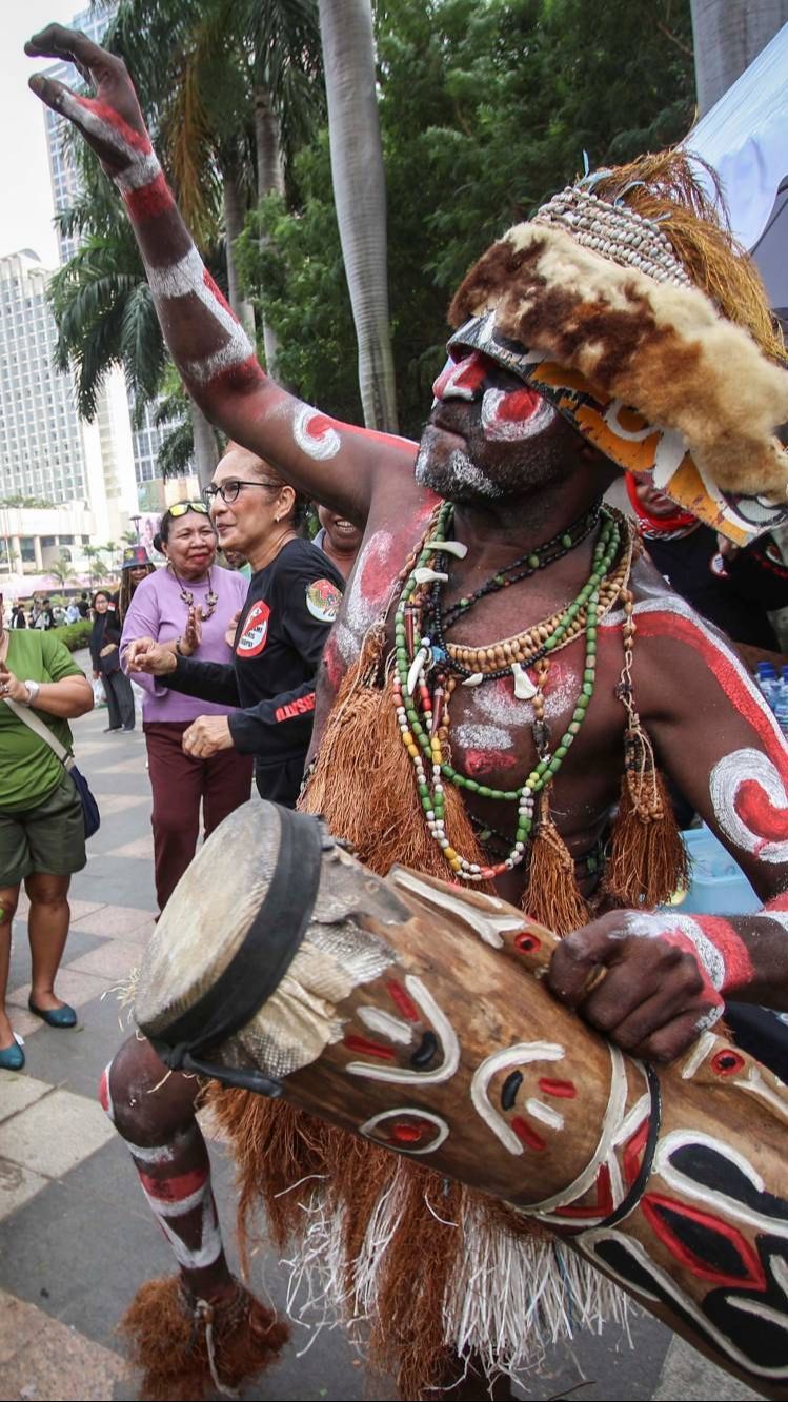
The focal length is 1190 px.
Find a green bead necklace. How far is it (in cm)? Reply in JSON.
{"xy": [430, 704], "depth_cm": 127.7}
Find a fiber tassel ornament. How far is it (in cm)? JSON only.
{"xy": [641, 808], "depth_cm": 125.2}
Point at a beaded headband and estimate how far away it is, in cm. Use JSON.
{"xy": [614, 232], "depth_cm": 118.6}
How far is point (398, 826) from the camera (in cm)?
125.9
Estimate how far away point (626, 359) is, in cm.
113.1
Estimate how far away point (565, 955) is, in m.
1.01
